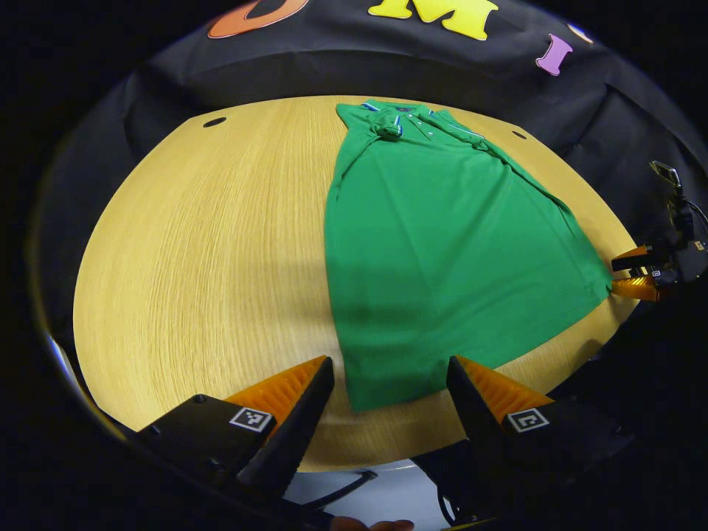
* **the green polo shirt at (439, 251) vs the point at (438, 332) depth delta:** 3.8 cm
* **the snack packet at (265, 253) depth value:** Not in the image
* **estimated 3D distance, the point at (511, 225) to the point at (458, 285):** 11.9 cm
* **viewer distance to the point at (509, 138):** 41.0 cm
